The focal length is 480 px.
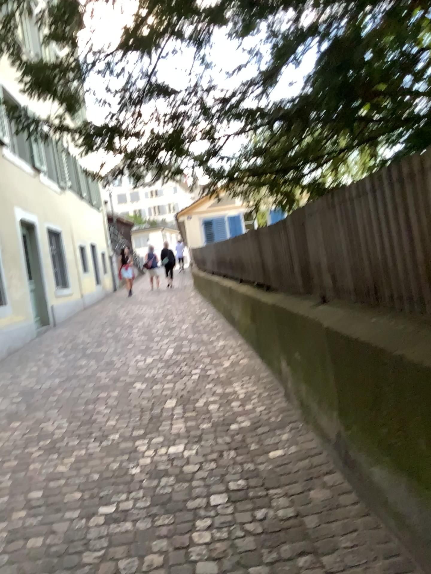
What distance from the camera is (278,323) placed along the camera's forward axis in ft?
12.2

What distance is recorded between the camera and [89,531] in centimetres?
231

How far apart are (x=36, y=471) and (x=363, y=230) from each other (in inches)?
98.2

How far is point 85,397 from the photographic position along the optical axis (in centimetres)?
423

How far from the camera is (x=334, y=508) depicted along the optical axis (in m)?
2.31

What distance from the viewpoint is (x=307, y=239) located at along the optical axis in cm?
308

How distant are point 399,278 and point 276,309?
5.97ft

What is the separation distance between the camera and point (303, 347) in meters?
3.05

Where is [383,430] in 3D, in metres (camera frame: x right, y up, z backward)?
(0.67, -0.59, -1.89)

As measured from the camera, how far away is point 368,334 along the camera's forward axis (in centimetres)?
205

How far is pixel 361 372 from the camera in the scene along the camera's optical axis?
2.12 m

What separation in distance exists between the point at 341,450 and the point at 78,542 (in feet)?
4.50

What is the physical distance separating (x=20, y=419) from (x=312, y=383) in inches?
97.1

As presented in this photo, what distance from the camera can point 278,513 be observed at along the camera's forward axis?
2.37 m

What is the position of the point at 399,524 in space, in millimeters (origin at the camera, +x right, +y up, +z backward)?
(731, -964, -1885)

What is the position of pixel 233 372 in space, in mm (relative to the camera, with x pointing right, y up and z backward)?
(179, -863, -4500)
